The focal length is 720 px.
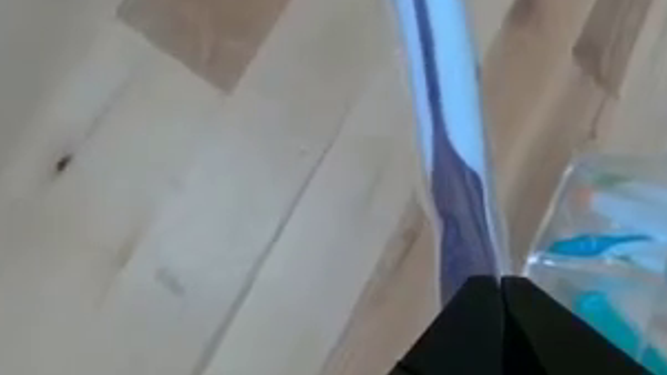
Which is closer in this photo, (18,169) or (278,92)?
(18,169)

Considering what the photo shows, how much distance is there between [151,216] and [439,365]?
19.4 centimetres

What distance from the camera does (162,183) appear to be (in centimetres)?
25.6

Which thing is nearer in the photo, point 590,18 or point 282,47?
point 282,47

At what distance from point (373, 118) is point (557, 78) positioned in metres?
0.11

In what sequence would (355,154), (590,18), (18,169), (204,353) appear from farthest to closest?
(590,18)
(355,154)
(204,353)
(18,169)

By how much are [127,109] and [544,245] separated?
19.7 centimetres

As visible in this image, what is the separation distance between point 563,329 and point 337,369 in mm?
218

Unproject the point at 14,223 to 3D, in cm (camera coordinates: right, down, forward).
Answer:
(-9.7, 1.1, 23.6)

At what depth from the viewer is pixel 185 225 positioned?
10.24 inches

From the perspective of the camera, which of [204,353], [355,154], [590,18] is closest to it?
[204,353]

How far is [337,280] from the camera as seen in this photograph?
0.29 meters

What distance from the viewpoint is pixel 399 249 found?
302mm

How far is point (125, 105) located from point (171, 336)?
81mm

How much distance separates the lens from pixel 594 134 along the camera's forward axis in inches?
13.90

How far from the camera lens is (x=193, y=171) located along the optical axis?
261mm

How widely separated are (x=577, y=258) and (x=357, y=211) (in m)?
0.11

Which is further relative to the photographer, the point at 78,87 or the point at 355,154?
the point at 355,154

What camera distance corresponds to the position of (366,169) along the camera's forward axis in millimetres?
293

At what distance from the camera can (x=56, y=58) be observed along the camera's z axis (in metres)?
0.24

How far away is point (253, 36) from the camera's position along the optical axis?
0.878ft

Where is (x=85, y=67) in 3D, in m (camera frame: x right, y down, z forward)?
(-0.078, -0.039, 0.243)

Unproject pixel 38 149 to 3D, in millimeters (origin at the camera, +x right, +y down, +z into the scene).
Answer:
(-90, -12, 238)
